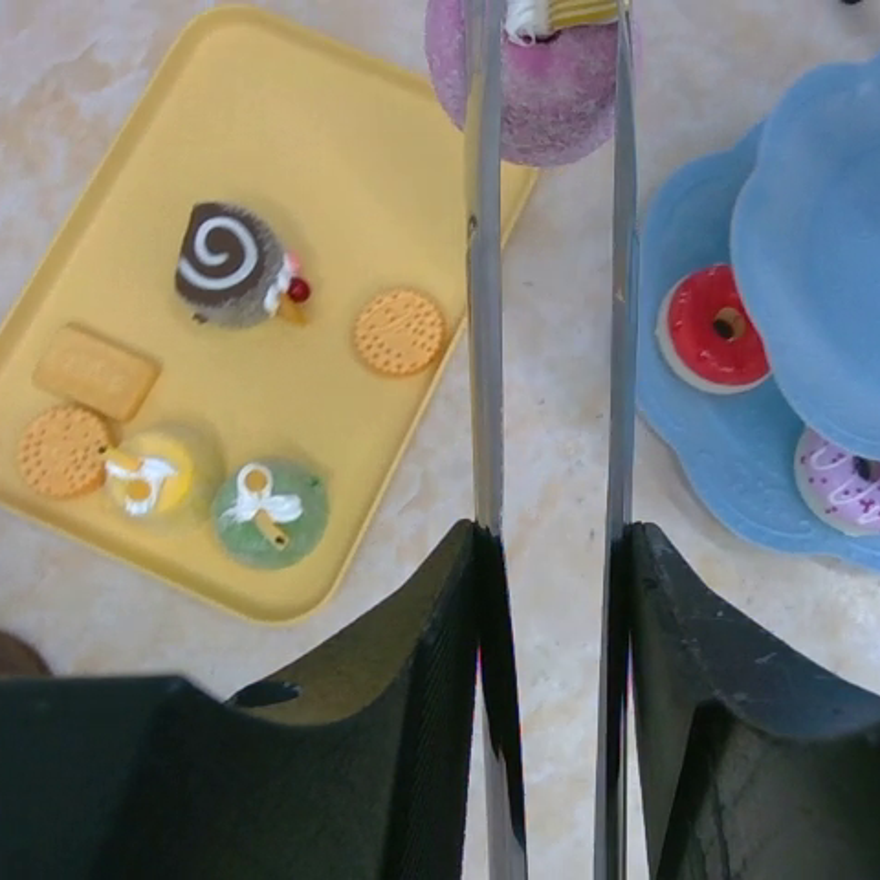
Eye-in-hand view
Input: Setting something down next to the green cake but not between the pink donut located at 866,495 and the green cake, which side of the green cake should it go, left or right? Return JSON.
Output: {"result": "left"}
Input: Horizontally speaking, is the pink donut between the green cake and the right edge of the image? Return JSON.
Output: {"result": "yes"}
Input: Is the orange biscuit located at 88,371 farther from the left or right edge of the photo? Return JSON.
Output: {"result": "right"}
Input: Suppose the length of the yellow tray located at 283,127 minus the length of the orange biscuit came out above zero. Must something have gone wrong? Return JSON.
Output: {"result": "no"}
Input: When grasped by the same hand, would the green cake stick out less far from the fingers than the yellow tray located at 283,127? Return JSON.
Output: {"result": "yes"}
